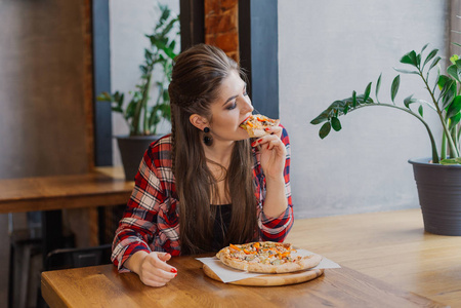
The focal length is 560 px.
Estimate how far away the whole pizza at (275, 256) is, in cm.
139.1
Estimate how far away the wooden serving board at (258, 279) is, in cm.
128.5
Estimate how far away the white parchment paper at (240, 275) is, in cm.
137.8
